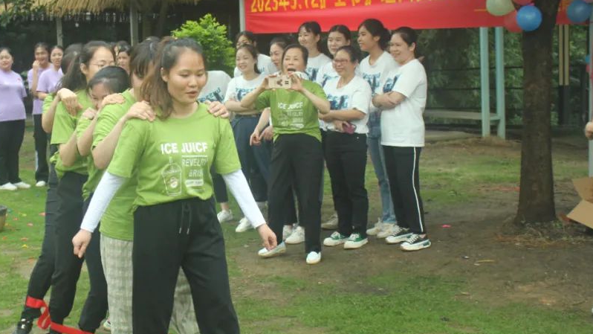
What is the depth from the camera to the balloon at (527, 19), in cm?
784.0
